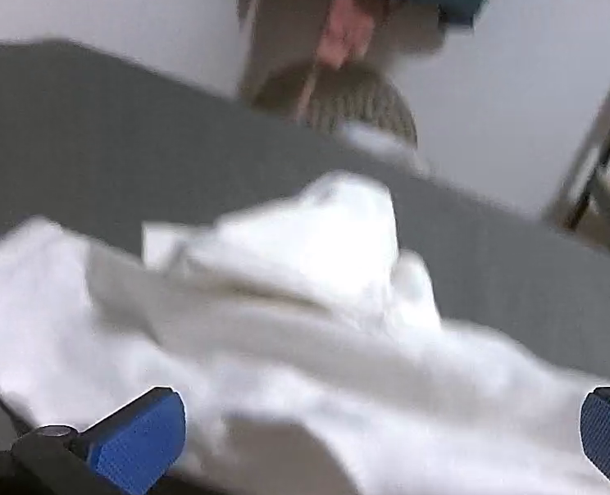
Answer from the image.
Query: Which of these is closer to the viewer: the spot at pixel (531, 202) or the spot at pixel (30, 150)? Answer in a sentence.
Result: Of the spot at pixel (531, 202) and the spot at pixel (30, 150), nearest the camera position is the spot at pixel (30, 150).
Query: Depth estimate for the spot at pixel (274, 45), please. Answer in a sentence.
Result: The spot at pixel (274, 45) appears at a camera distance of 1.52 m.
Query: What is the Euclidean distance between the spot at pixel (531, 202) and the spot at pixel (30, 150)? Answer in a sentence.
Result: The direct distance between the spot at pixel (531, 202) and the spot at pixel (30, 150) works out to 1.53 m.
Query: Does the camera see the spot at pixel (608, 220) from a shorter distance than the spot at pixel (604, 65)? (yes/no)
Result: yes
Query: What is the depth value of the spot at pixel (568, 30)? Answer in a sentence.
Result: The spot at pixel (568, 30) is at a depth of 1.48 m.
Query: What's the distance from my viewpoint to the spot at pixel (334, 84)? Answer in a sentence.
Result: The distance from the camera to the spot at pixel (334, 84) is 1.58 m.
